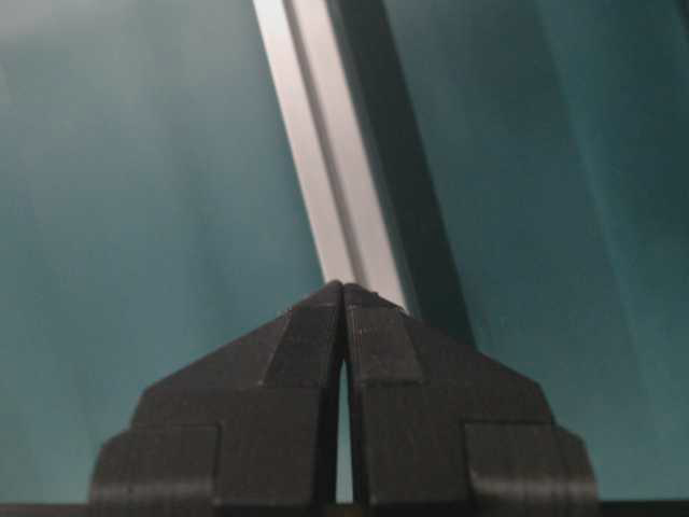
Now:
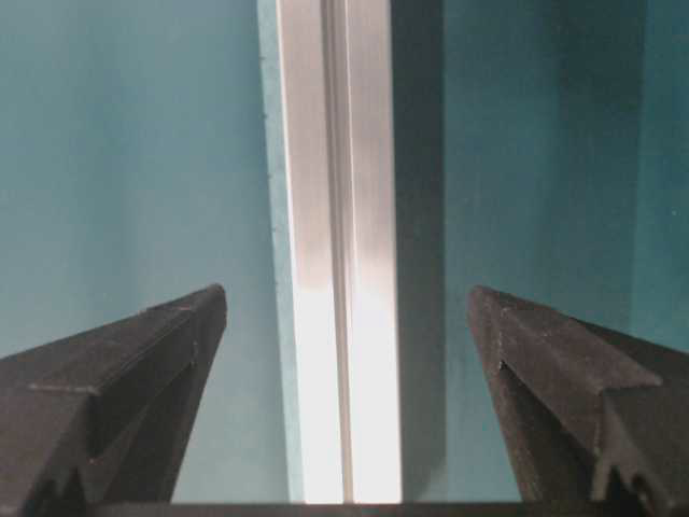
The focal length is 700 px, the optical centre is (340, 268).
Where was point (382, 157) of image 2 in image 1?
[354, 146]
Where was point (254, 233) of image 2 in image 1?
[306, 255]
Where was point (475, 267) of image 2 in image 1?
[473, 244]
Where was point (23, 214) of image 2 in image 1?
[149, 275]
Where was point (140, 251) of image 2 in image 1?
[230, 286]
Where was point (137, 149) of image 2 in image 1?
[218, 214]
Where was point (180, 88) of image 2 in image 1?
[240, 167]
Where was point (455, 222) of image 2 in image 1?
[449, 213]
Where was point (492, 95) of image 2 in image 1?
[452, 118]
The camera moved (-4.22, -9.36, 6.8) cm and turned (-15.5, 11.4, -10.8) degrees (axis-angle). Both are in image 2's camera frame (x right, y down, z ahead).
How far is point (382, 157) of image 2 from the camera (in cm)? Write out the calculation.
Match in image 1: (354, 146)
Lens distortion: small
Corrected for the turn = (354, 146) rotated by (15.5, -11.4, 10.8) degrees = (253, -75)
Parallax in y = -75 − 157 = -232 px
Pixels from centre = -75 − 268 = -343 px
Depth = (focal length × move down − pixels from centre × move ahead) / parallax = (700 × (-9.36) − (-343) × 6.8) / (-232) = (-6552 − (-2332.4)) / (-232) = -4219.6 / (-232) = 18.2 cm
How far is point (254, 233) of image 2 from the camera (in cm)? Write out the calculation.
Match in image 1: (306, 255)
Lens distortion: small
Corrected for the turn = (306, 255) rotated by (15.5, -11.4, 10.8) degrees = (180, 36)
Parallax in y = 36 − 233 = -197 px
Pixels from centre = 36 − 268 = -232 px
Depth = (focal length × move down − pixels from centre × move ahead) / parallax = (700 × (-9.36) − (-232) × 6.8) / (-197) = (-6552 − (-1577.6)) / (-197) = -4974.4 / (-197) = 25.3 cm
